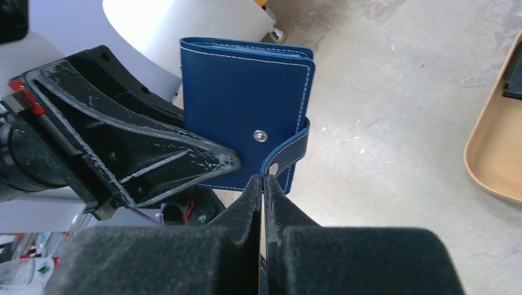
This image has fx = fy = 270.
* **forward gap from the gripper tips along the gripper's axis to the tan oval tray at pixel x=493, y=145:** 10.1 cm.
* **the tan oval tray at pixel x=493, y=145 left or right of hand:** Right.
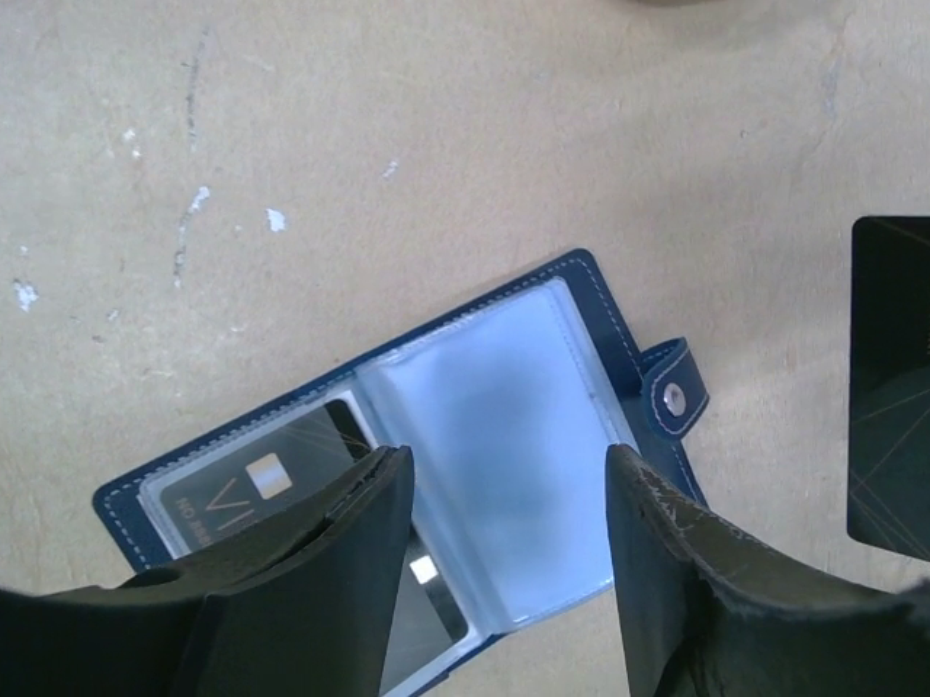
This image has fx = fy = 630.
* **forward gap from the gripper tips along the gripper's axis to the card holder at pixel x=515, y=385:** 3.9 cm.
